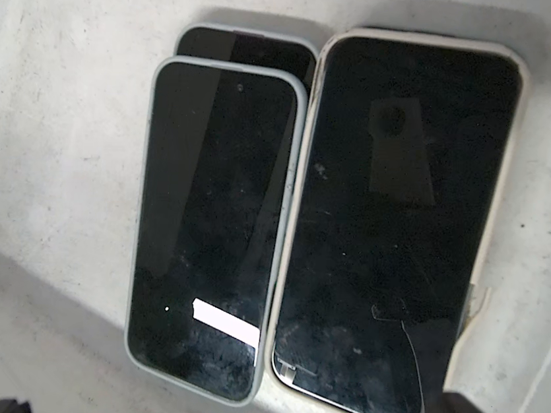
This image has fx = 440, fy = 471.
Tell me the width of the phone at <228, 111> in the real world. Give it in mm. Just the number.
74
